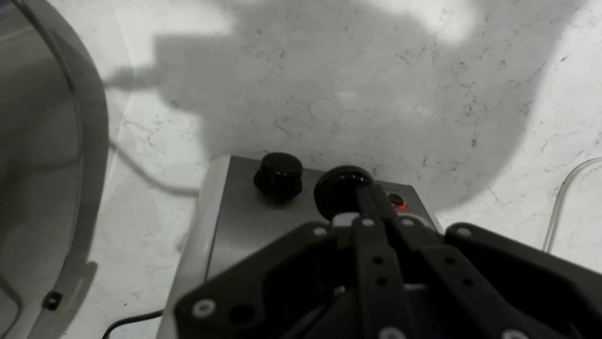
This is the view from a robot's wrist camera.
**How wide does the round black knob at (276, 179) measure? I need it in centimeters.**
2.9

